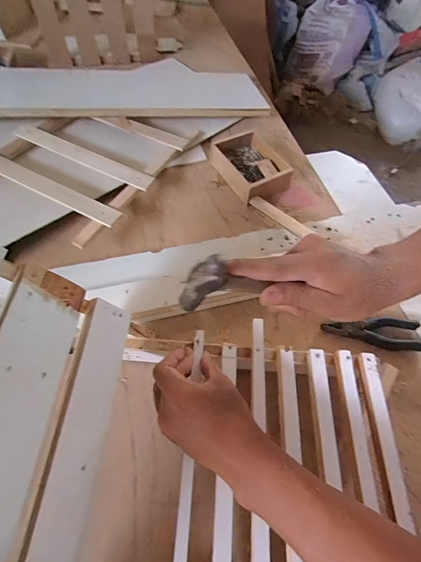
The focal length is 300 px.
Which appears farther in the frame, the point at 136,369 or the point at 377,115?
the point at 377,115

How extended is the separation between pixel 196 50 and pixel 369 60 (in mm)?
1573

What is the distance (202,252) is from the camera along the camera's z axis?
0.514 metres

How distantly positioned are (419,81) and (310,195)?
6.505 ft

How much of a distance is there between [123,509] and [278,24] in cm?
239.2

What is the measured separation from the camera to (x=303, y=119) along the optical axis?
1.909 metres

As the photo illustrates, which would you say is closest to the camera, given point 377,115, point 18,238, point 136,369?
point 136,369

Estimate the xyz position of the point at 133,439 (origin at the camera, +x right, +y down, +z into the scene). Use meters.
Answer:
(-0.099, 0.203, 0.391)

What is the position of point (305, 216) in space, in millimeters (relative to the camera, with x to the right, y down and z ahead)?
(183, -124, 588)

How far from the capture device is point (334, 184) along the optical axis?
634 millimetres

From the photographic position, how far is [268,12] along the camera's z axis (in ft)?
5.916

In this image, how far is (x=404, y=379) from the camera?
17.14 inches

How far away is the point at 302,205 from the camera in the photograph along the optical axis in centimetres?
60.4

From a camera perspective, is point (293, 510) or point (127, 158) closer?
point (293, 510)

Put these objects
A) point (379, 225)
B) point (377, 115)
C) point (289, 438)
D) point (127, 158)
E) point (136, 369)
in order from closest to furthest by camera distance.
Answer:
point (289, 438) → point (136, 369) → point (379, 225) → point (127, 158) → point (377, 115)

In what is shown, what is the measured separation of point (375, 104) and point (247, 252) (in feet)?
6.346

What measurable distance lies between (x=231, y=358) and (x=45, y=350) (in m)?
0.200

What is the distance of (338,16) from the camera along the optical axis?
6.055 ft

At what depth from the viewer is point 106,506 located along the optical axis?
345 millimetres

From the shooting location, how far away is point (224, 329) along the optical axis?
46.5 centimetres

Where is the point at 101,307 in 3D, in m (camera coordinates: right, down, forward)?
(-0.123, 0.030, 0.344)

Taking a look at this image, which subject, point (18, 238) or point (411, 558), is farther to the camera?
point (18, 238)

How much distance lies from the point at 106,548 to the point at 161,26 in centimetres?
133.1
